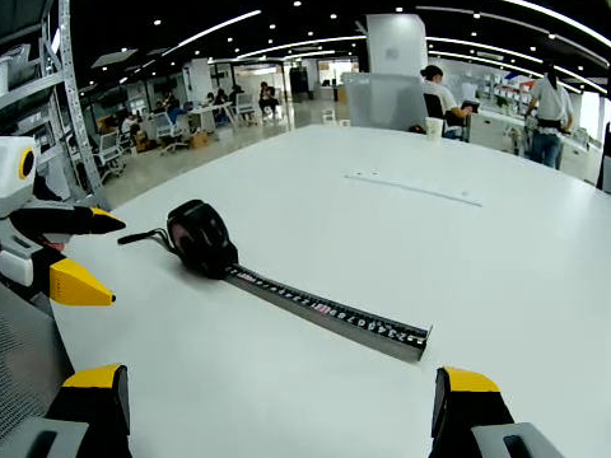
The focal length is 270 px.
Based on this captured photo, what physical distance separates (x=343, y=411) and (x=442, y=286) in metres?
0.175

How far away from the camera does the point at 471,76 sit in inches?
166.90

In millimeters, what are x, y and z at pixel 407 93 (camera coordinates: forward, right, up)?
(1165, 525, 679)

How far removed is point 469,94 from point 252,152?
5.234 m

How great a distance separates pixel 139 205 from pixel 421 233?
23.00 inches

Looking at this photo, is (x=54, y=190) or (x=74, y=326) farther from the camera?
(x=54, y=190)

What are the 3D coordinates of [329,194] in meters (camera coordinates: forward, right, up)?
(0.487, 0.043, 0.063)

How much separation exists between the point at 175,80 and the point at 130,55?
4.245ft

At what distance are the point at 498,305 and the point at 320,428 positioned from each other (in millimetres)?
222

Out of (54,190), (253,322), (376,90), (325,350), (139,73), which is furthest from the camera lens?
(139,73)

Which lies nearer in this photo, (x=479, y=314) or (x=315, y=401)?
(x=315, y=401)

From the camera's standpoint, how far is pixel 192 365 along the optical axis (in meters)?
0.201

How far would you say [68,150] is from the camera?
1.011 metres

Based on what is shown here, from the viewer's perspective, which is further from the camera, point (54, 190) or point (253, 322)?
point (54, 190)

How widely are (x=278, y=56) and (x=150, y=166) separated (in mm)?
3558

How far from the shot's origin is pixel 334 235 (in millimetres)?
368

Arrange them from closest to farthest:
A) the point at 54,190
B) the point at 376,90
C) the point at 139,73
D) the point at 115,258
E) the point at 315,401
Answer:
the point at 315,401 → the point at 115,258 → the point at 54,190 → the point at 376,90 → the point at 139,73

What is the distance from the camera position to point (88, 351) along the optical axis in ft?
0.661

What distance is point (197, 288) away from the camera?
291 millimetres

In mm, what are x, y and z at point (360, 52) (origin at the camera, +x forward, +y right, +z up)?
(4588, 1203, 3595)

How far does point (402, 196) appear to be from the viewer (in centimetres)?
46.3

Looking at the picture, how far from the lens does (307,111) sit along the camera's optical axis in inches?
201.67

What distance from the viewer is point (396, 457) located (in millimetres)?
127
